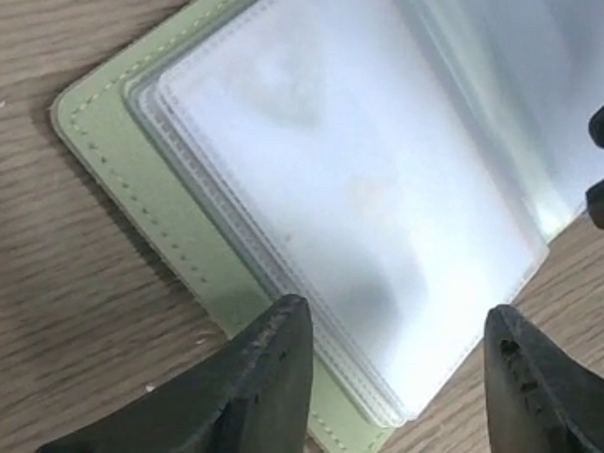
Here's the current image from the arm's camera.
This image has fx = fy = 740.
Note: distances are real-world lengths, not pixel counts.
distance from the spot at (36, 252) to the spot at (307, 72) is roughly six centimetres
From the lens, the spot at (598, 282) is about twenty-two centimetres away.
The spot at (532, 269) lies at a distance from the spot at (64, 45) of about twelve centimetres.
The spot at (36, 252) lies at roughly fourteen centimetres from the camera.
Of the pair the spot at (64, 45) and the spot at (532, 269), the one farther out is the spot at (532, 269).
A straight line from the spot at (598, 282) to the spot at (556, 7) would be eight centimetres long.
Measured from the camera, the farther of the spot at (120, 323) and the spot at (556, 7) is the spot at (556, 7).
